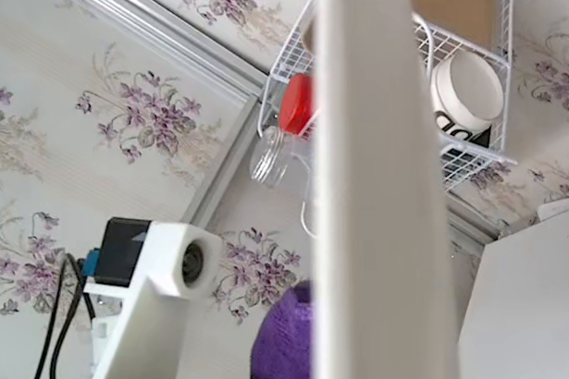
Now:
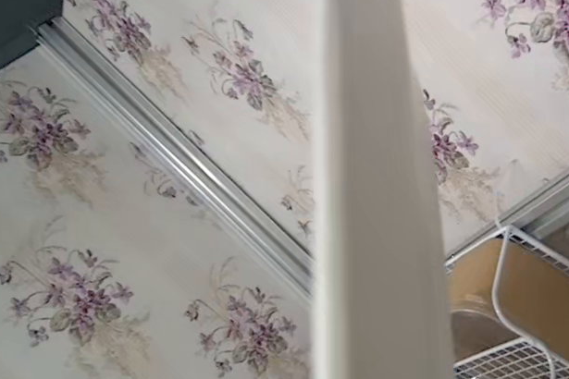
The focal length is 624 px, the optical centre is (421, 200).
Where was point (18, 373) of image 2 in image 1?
out of view
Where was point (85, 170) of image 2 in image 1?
out of view
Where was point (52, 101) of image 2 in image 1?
out of view
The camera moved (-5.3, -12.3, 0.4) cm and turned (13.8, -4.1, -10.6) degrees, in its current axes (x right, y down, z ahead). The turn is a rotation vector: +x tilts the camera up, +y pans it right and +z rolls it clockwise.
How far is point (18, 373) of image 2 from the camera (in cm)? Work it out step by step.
In image 1: out of view, so can't triangulate
Depth by eye ≈ 67.6 cm
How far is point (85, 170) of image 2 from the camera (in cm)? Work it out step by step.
In image 1: out of view, so can't triangulate
Depth by eye ≈ 77.8 cm
